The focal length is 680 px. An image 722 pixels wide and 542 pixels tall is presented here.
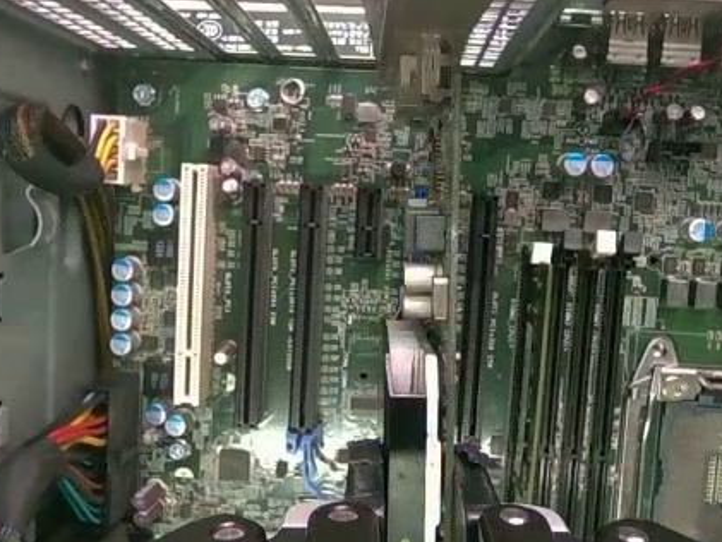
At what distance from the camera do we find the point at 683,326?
24.1 centimetres

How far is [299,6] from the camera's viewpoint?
6.84 inches

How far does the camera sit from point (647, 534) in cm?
10.0

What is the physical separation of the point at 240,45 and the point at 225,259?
0.076 m

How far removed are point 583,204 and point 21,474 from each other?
0.662 feet

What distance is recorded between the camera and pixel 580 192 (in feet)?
0.787

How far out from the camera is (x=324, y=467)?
25.5cm

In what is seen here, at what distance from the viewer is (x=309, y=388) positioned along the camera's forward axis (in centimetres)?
25.2

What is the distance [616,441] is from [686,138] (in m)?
0.113

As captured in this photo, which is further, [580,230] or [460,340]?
[460,340]

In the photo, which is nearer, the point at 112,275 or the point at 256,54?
the point at 256,54

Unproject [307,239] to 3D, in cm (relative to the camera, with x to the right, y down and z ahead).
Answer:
(-1.9, -1.2, 24.6)

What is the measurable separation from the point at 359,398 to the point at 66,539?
0.351 ft

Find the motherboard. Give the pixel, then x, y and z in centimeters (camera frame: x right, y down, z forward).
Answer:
[558,124], at (7.1, -5.3, 23.8)

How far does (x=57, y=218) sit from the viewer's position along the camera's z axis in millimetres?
216

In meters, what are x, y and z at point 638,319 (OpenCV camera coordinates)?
(0.101, 0.018, 0.242)

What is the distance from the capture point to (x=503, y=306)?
245mm
